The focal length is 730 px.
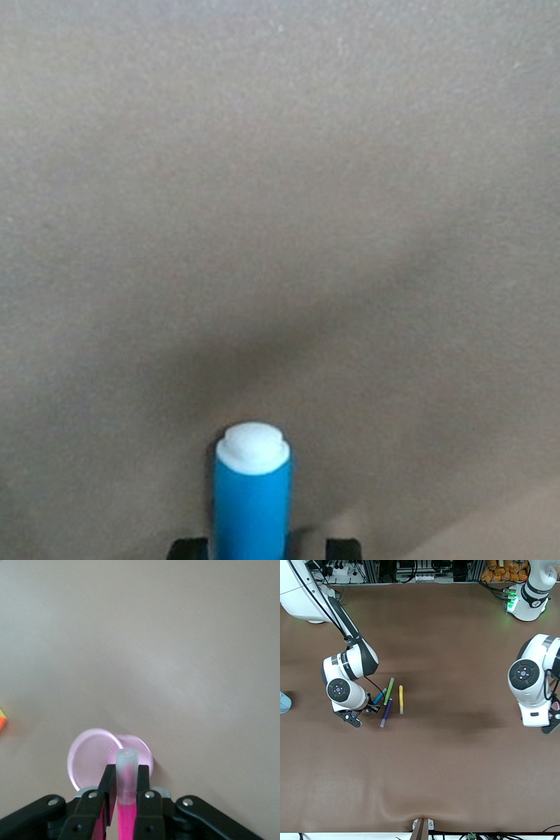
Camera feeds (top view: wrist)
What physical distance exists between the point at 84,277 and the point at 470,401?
0.086 meters

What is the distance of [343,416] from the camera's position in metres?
0.158

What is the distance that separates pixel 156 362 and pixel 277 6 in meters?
0.074

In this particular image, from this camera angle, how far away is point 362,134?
0.468 feet

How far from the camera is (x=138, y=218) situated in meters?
0.146

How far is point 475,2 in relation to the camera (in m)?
0.137

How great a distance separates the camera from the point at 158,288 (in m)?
0.150

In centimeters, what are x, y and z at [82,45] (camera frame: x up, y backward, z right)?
(4.3, -13.8, -3.6)

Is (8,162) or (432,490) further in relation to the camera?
(432,490)

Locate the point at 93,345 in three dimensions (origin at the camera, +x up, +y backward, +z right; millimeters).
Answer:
(-14, -153, -38)

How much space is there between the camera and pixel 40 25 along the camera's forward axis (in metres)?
0.137

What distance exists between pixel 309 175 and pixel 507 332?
2.13 inches

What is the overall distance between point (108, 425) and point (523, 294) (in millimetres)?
92

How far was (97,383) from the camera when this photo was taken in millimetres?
155

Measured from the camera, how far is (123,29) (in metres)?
0.137

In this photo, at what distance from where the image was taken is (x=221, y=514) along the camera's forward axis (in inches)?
6.00

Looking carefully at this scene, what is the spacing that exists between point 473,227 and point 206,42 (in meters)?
0.063

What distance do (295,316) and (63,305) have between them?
0.155ft

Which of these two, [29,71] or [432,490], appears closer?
[29,71]

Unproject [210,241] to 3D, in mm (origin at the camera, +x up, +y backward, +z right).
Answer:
(8, -148, -14)
